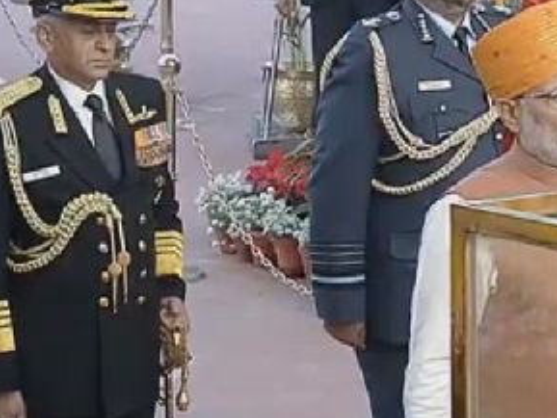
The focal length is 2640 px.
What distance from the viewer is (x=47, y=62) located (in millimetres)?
5407

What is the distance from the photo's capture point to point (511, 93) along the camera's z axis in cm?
412

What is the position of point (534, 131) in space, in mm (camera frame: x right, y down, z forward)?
(397, -120, 4123)

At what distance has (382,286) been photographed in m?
5.53

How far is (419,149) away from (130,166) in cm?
61

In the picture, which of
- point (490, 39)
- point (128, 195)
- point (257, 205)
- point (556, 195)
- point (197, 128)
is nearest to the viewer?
point (556, 195)

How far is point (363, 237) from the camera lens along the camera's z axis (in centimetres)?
546

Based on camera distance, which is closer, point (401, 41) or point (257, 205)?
point (401, 41)

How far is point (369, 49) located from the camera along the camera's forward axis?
5.44 m

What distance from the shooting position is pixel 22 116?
521 centimetres

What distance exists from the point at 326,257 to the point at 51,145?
2.10ft

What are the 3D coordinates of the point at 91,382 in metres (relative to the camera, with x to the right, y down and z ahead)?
(-0.37, 0.34, 5.25)

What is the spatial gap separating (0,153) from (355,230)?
0.77 metres

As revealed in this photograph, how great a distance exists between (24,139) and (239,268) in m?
3.99

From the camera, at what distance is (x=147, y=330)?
536cm

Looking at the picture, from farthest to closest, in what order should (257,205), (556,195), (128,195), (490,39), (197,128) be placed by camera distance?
1. (197,128)
2. (257,205)
3. (128,195)
4. (490,39)
5. (556,195)

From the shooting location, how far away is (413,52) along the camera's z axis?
17.9 ft

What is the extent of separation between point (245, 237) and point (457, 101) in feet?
12.1

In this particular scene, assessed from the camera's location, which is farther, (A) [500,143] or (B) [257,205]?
(B) [257,205]

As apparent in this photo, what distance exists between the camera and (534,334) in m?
3.00

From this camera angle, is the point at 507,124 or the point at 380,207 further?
the point at 380,207

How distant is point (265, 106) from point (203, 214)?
1658mm

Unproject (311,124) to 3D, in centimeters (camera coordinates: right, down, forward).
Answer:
(13, -34, 1070)
